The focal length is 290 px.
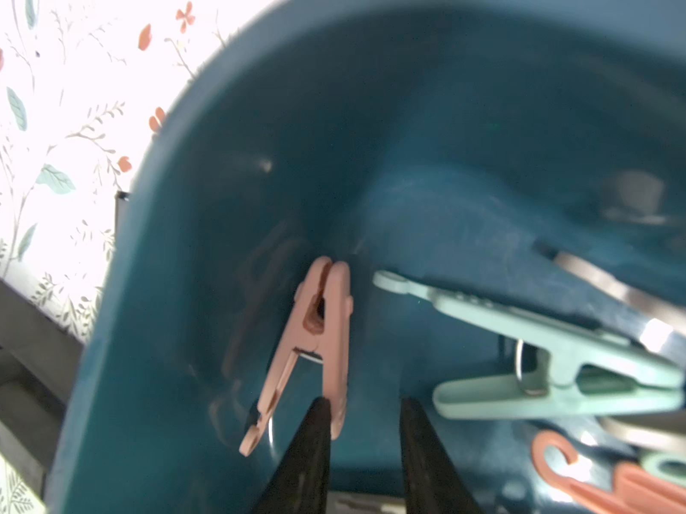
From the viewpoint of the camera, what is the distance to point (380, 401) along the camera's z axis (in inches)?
4.15

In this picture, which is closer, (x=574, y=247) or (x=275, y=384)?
(x=574, y=247)

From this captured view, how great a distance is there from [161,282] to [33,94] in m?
0.21

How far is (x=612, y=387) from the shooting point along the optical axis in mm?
67

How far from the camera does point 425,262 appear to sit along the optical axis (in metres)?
0.09

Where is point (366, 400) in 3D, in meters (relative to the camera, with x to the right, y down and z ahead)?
(0.009, 0.050, 0.108)

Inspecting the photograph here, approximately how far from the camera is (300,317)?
10.0cm

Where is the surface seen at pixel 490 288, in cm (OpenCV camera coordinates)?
(4.6, 0.9, 8.7)

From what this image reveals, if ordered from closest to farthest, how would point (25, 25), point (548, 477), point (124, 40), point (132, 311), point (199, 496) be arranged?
point (132, 311), point (548, 477), point (199, 496), point (124, 40), point (25, 25)

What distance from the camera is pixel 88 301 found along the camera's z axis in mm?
179

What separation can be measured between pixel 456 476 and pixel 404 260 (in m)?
0.06

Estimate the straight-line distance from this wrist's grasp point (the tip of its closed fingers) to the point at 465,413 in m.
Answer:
0.03

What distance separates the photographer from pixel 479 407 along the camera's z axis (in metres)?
0.08

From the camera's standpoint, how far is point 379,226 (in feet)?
0.32

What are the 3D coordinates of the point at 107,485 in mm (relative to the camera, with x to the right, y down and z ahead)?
(-56, 51, 74)

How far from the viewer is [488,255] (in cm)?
8.5

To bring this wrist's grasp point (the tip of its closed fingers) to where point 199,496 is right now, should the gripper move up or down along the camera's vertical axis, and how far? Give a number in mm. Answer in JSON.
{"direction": "down", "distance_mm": 25}

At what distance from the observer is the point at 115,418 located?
6.7 centimetres

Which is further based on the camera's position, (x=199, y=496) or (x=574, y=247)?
(x=199, y=496)

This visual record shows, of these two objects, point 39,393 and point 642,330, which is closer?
point 642,330

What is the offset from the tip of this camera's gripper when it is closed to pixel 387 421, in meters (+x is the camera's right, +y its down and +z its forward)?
(0.008, 0.007, 0.009)

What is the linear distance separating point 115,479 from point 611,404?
0.402ft

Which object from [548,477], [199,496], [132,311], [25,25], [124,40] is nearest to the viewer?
[132,311]

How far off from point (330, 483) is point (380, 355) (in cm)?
5.4

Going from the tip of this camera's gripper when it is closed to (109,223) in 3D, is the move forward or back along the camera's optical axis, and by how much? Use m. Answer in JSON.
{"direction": "forward", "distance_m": 0.069}

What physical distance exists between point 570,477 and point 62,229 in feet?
0.86
